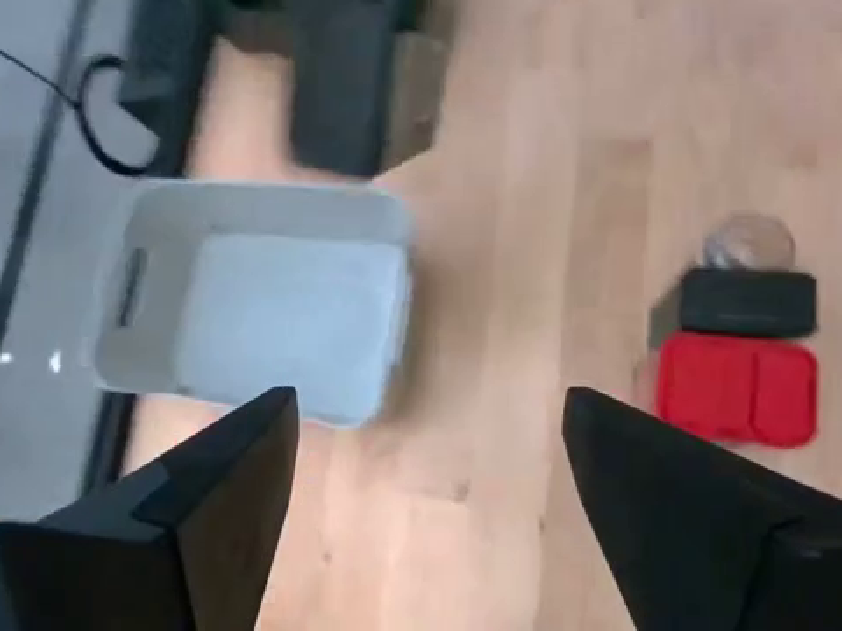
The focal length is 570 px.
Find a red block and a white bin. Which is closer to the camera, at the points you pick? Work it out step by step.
Red block: pixel (737, 382), depth ≈ 25.5 cm
White bin: pixel (258, 281), depth ≈ 41.9 cm
Depths: 25.5 < 41.9
Closer: red block
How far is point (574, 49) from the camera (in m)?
0.396
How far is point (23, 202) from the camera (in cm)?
166.5
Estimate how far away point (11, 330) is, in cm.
157.2
